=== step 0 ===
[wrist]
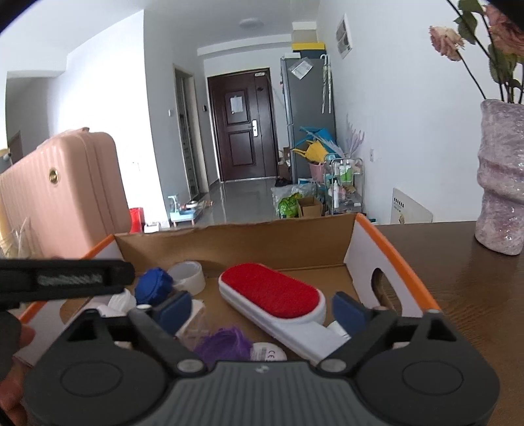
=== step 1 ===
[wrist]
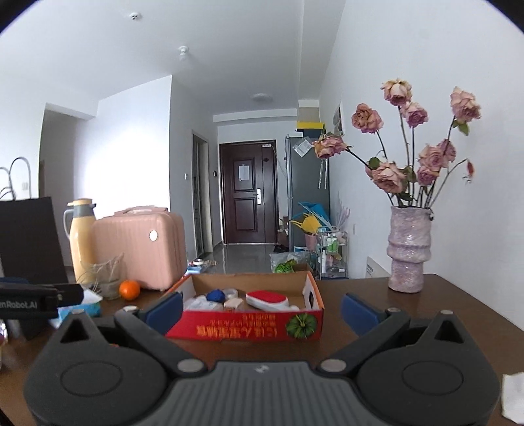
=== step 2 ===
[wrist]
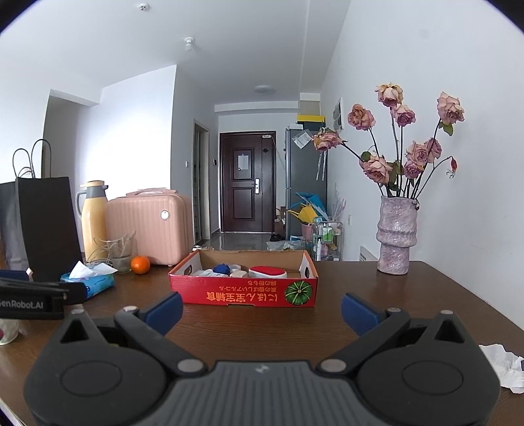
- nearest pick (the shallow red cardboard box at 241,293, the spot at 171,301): spot at 171,301
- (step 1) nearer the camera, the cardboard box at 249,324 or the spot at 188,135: cardboard box at 249,324
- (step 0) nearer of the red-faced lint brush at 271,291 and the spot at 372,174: red-faced lint brush at 271,291
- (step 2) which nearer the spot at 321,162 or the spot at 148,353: spot at 148,353
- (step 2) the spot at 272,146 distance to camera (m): 4.86
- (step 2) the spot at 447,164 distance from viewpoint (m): 0.64
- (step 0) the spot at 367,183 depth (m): 1.69
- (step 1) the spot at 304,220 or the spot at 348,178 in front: spot at 348,178
